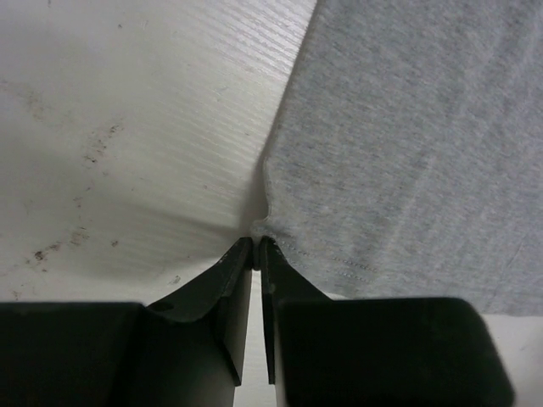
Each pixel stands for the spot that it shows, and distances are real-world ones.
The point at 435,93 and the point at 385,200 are 5.6 cm apart.
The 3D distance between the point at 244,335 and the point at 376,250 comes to 8.5 cm.
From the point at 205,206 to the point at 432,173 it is 11.9 cm.
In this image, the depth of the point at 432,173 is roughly 17.3 cm.
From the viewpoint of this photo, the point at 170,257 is 14.3 cm away.
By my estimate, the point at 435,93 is 15.5 cm from the camera.
